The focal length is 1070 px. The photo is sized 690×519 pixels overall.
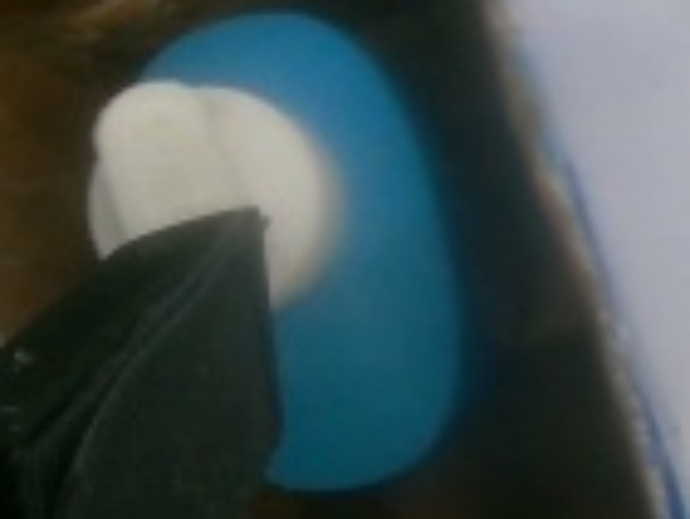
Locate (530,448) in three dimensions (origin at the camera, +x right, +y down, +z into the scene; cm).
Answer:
(5.9, 5.9, 33.3)

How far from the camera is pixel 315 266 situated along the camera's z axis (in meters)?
0.160

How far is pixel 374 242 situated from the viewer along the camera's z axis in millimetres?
170

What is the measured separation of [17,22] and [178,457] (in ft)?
0.579

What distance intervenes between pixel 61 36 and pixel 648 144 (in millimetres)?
173

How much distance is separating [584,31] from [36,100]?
17.1 centimetres

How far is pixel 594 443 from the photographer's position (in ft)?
1.070

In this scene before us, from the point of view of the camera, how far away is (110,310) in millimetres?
85

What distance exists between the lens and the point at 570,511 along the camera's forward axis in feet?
0.957

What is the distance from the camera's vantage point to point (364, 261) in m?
0.169

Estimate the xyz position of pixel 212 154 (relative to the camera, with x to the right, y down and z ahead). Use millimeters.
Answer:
(-17, -14, 148)

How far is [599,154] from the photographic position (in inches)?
12.94

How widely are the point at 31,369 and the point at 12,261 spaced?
136 mm

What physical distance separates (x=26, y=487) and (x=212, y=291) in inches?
1.01

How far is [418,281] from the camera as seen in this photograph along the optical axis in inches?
7.00

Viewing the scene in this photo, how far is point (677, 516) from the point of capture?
16.7 centimetres

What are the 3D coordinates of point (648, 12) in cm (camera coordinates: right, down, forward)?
(9.6, -7.9, 32.4)
